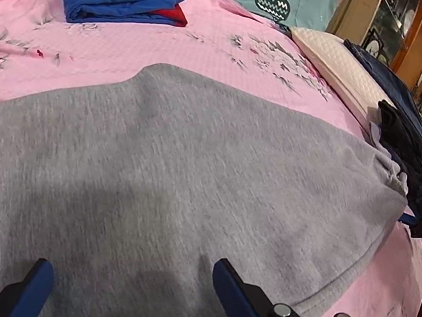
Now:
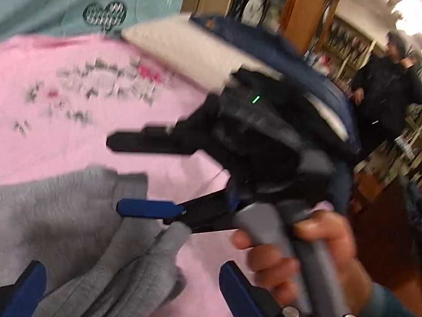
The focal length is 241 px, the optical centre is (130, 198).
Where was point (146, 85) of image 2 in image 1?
[316, 82]
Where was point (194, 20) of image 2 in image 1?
[346, 45]
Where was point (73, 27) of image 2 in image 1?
[248, 4]
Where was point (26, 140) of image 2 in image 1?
[247, 75]
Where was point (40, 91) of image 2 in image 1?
[242, 43]
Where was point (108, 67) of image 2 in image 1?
[286, 53]
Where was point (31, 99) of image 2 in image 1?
[237, 45]
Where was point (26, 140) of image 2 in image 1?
[247, 74]
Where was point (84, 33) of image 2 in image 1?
[258, 14]
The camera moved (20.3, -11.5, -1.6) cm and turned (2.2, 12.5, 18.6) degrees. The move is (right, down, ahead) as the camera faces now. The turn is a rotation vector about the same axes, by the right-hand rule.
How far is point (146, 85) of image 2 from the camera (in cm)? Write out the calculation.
Same point in image 1: (316, 82)
Lens distortion: too large to triangulate
Estimated depth ≈ 49.8 cm
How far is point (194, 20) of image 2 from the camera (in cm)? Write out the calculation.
Same point in image 1: (346, 45)
Lens distortion: too large to triangulate
Estimated depth ≈ 54.2 cm
